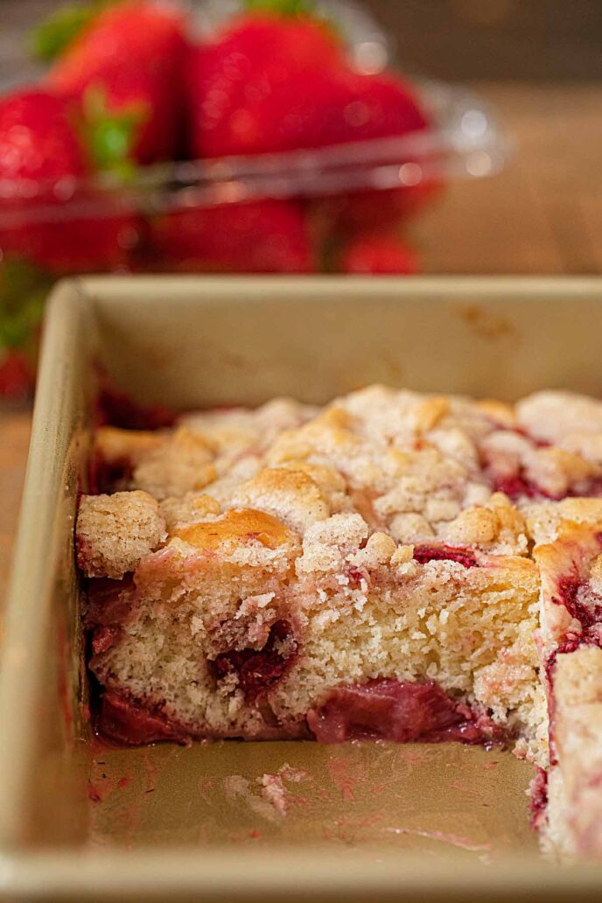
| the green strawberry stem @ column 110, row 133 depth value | 0.309 meters |
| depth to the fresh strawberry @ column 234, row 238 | 0.312 meters |
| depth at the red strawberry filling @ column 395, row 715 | 0.246 meters |
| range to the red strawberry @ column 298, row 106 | 0.319 meters |
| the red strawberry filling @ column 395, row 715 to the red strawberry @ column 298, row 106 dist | 0.129 meters |
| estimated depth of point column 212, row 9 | 0.376 meters |
